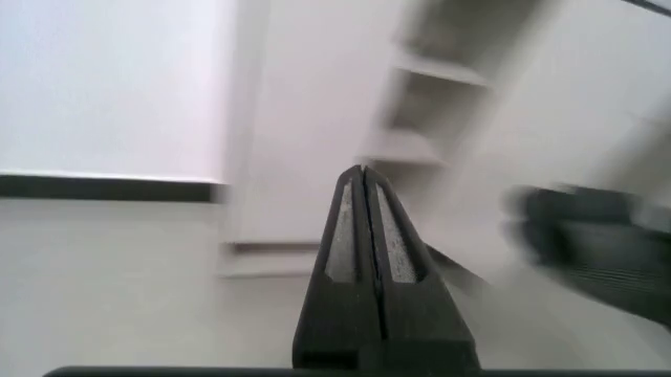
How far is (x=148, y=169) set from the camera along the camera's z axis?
91.6 cm

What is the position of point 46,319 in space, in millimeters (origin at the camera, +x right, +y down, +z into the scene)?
(-596, 266, 699)

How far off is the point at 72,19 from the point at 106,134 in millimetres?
262

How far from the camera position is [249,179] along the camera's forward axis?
0.675 m

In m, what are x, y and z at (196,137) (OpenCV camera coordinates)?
(-0.357, -0.146, 0.892)

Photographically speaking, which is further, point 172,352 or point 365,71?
point 172,352

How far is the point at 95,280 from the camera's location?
0.778m

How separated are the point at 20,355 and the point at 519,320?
1231 mm

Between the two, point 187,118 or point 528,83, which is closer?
point 528,83

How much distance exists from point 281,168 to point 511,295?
848 millimetres

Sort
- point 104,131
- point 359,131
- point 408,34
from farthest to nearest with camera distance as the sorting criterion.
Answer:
point 104,131, point 359,131, point 408,34

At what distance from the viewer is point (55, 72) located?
0.709 meters

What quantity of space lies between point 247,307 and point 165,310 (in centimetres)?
18.7

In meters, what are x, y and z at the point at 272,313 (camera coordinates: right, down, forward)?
(-0.150, 0.301, 0.844)

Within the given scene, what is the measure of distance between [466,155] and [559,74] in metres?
0.239

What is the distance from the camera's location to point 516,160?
29.42 inches

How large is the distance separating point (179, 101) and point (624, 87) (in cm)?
92.6

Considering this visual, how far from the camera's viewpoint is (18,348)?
25.82 inches

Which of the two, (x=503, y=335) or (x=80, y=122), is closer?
(x=80, y=122)

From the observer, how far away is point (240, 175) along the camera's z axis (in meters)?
0.660

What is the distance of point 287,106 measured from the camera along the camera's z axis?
585mm

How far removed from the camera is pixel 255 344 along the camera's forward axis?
2.575ft

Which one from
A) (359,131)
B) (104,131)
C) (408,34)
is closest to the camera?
(408,34)
